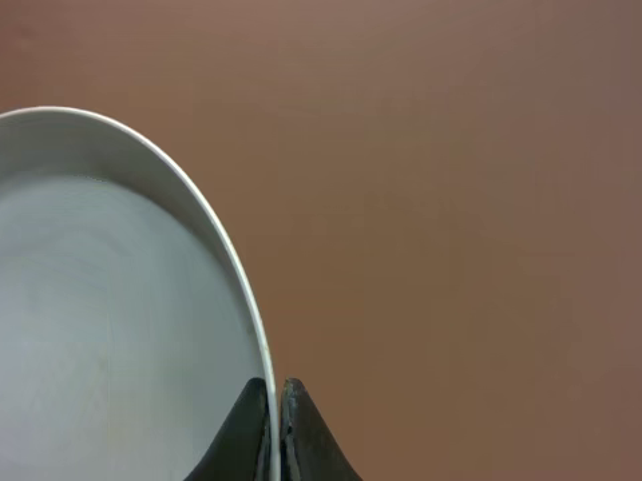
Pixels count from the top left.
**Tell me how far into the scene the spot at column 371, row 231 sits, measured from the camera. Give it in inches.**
~15.1 inches.

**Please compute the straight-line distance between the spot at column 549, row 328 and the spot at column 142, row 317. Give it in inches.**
~13.4 inches.

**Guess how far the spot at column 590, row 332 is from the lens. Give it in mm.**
~357 millimeters.

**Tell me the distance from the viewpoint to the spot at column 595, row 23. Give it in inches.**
~13.0 inches.

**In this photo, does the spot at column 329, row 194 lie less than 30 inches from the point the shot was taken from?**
Yes.

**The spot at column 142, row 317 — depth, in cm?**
~11.9 centimeters.

